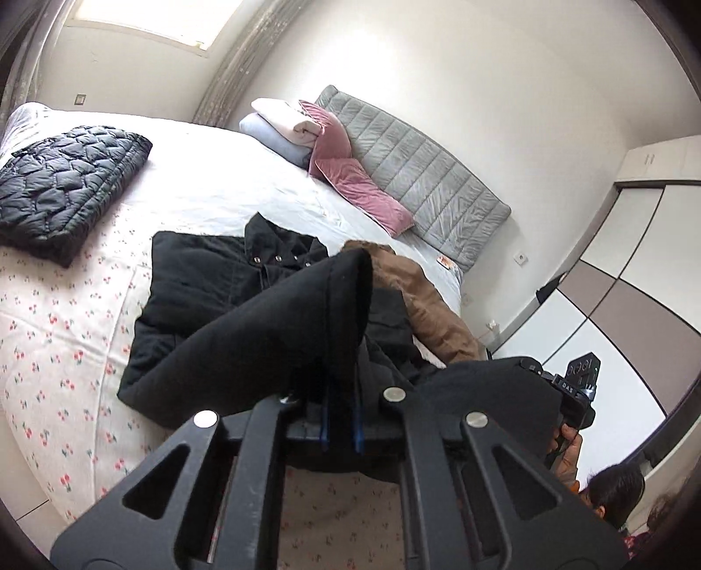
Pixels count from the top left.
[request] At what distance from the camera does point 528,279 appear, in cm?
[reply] 166.2
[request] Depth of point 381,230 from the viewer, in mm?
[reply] 1443
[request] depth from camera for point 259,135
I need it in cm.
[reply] 152.1
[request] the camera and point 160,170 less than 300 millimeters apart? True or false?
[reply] false
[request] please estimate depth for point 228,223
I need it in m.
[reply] 0.616
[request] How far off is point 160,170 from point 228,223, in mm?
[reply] 301
